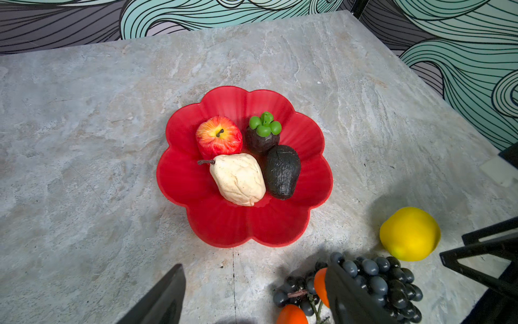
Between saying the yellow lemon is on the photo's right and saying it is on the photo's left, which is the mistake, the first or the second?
The second

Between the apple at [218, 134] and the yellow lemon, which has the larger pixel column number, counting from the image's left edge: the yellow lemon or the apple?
The yellow lemon

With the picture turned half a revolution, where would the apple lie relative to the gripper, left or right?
Right

